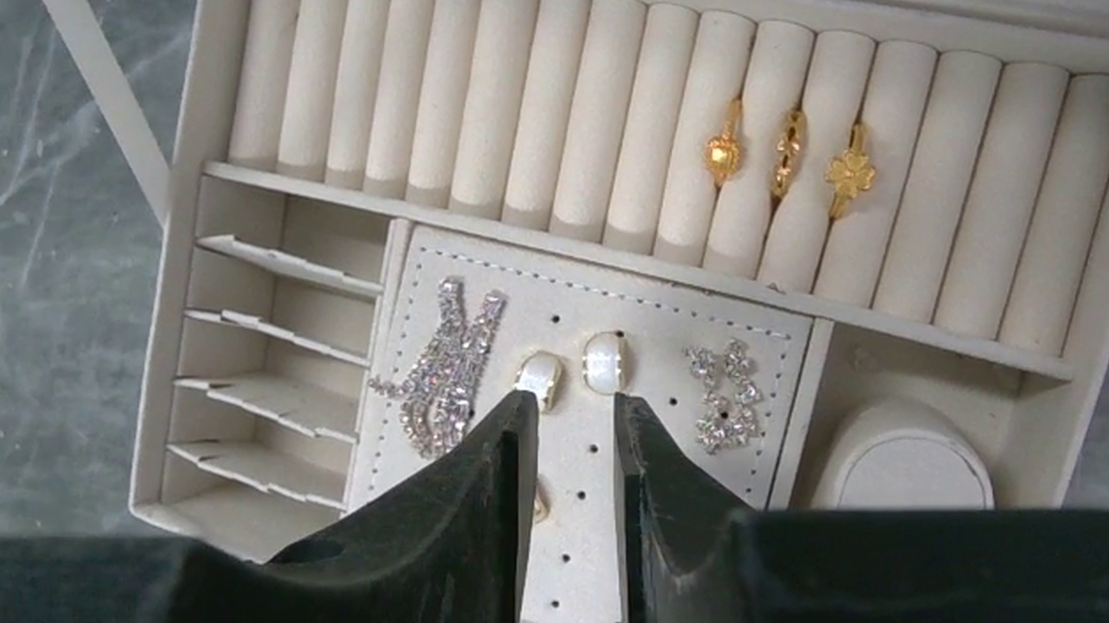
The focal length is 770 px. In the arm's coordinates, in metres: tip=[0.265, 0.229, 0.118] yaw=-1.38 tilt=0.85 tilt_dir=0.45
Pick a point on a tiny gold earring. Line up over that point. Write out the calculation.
Tiny gold earring: at (852, 173)
Going straight down, the gripper lands at: (621, 390)
Offset right in the image: about 0.051 m
Offset up in the image: about 0.049 m
Image right, in the arm's axes = (cos(yaw), sin(yaw)) = (cos(-1.38), sin(-1.38)) = (0.190, -0.982)
Image up, in the arm's axes = (-sin(yaw), cos(yaw)) = (0.982, 0.190)
Move = offset right * image right + offset up * image up = 0.051 * (0.190, -0.982) + 0.049 * (0.982, 0.190) = (0.058, -0.041) m
New position = tip + move = (0.265, 0.229) + (0.058, -0.041) = (0.323, 0.188) m
Distance to move = sqrt(0.058^2 + (-0.041)^2) = 0.071 m
Lined up already (within 0.02 m)? 0.071 >= 0.02, so no
